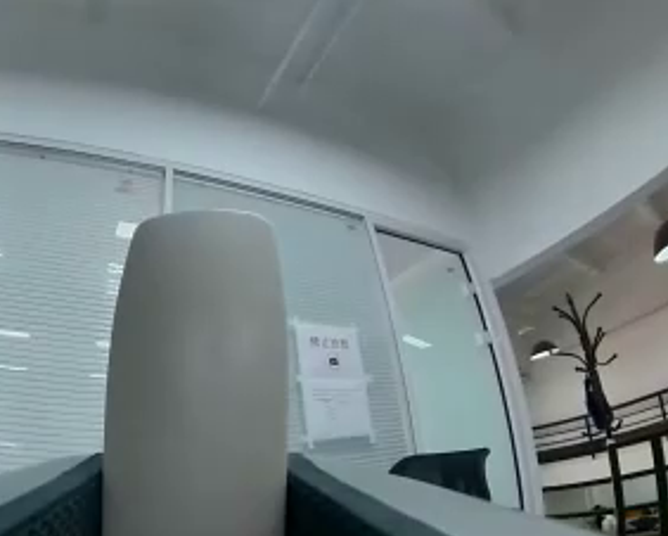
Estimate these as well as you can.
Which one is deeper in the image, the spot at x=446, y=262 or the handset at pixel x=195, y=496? the spot at x=446, y=262
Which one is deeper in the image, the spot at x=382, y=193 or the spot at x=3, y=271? the spot at x=382, y=193
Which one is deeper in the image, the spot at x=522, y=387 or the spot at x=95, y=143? the spot at x=522, y=387
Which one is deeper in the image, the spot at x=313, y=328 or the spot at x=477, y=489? the spot at x=313, y=328
